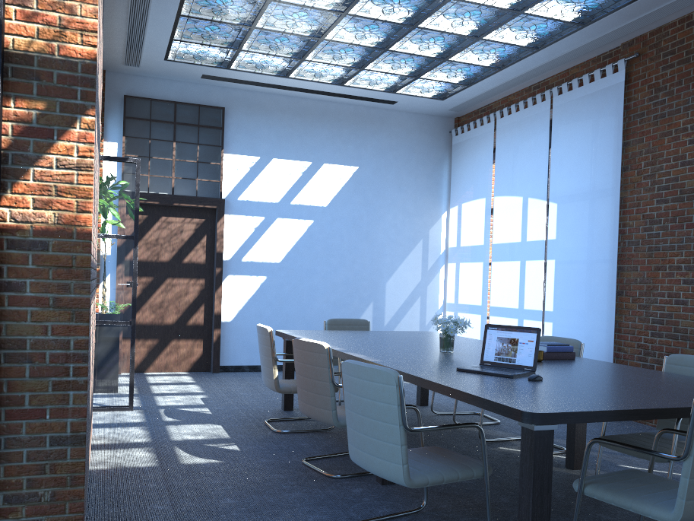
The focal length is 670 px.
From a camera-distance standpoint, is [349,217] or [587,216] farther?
[349,217]

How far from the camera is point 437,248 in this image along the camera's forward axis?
10.7 meters

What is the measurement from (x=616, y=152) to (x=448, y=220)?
150 inches

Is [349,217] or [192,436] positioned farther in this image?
[349,217]

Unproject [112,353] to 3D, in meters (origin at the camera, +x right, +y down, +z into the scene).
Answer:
(-2.28, 0.90, 6.55)

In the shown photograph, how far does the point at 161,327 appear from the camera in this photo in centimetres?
929

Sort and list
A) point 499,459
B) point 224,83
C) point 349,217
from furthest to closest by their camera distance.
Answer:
point 349,217, point 224,83, point 499,459

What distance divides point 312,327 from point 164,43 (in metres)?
4.33

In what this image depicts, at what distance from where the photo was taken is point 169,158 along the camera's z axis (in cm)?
927

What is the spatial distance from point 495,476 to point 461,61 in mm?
5248

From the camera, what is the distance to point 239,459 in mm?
4902

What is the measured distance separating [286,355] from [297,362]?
2.06 metres

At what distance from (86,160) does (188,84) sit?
6.53 m

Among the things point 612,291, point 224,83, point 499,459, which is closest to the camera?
point 499,459

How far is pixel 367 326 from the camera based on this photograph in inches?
299

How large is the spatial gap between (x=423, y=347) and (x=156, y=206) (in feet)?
16.9

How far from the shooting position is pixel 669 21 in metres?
6.70

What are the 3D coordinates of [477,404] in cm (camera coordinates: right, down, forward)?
(61, 67, 312)

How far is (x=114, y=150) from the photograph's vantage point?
9090mm

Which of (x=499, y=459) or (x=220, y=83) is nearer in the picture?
(x=499, y=459)

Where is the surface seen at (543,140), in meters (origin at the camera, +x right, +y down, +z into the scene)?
(2.44, -1.49, 8.43)

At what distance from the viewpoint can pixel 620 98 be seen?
7.18m

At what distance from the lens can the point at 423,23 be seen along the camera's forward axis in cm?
704
